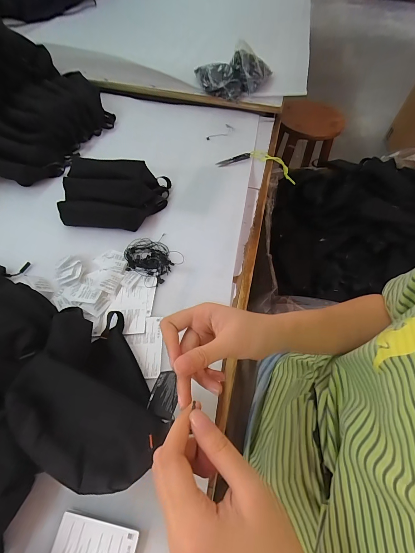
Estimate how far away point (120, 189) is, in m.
0.52
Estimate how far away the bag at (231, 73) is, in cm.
76.6
